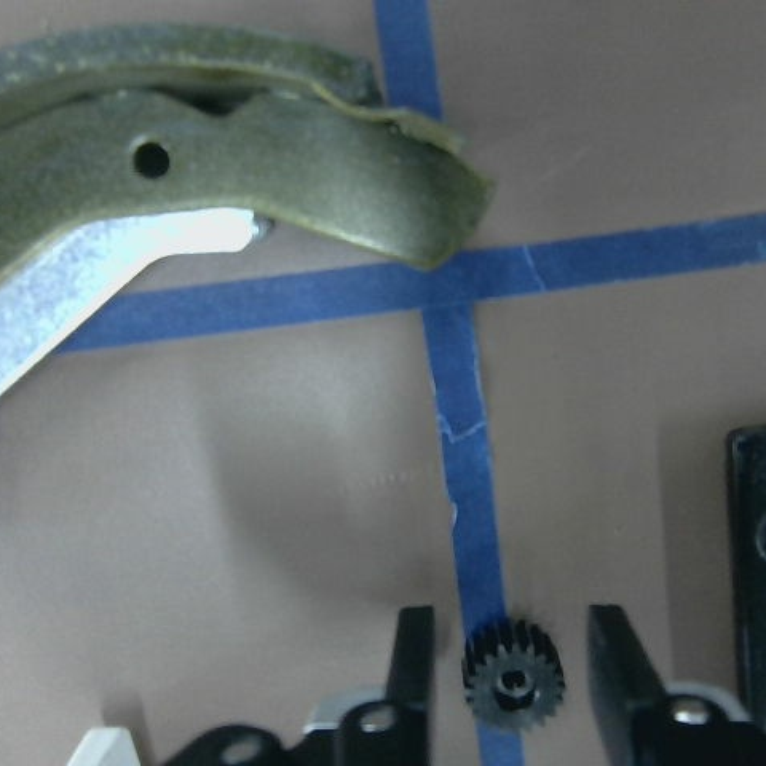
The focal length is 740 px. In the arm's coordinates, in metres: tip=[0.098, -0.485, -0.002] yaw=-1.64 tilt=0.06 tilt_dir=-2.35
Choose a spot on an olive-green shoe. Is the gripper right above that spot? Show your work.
Olive-green shoe: at (179, 144)
Spot straight below the gripper: (510, 651)
Error right in the image ≈ -0.057 m
Error up in the image ≈ 0.103 m
Image right, in the arm's axes = (cos(yaw), sin(yaw)) = (cos(-1.64), sin(-1.64)) = (-0.069, -0.998)
Image up, in the arm's axes = (-sin(yaw), cos(yaw)) = (0.998, -0.069)
Move = error right × image right + error up × image up = -0.057 × (-0.069, -0.998) + 0.103 × (0.998, -0.069) = (0.107, 0.050) m
Target = tip + move = (0.098, -0.485) + (0.107, 0.050) = (0.205, -0.435) m
Length of the move = √(0.107² + 0.050²) = 0.118 m
Lined up (within 0.02 m)? 0.118 ≥ 0.02, so no
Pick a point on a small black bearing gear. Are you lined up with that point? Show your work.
Small black bearing gear: at (511, 683)
Spot straight below the gripper: (510, 651)
Error right in the image ≈ -0.001 m
Error up in the image ≈ -0.005 m
Image right, in the arm's axes = (cos(yaw), sin(yaw)) = (cos(-1.64), sin(-1.64)) = (-0.069, -0.998)
Image up, in the arm's axes = (-sin(yaw), cos(yaw)) = (0.998, -0.069)
Move = error right × image right + error up × image up = -0.001 × (-0.069, -0.998) + (-0.005) × (0.998, -0.069) = (-0.005, 0.001) m
Target = tip + move = (0.098, -0.485) + (-0.005, 0.001) = (0.093, -0.484) m
Length of the move = √((-0.005)² + 0.001²) = 0.005 m
Lined up (within 0.02 m)? 0.005 < 0.02, so yes
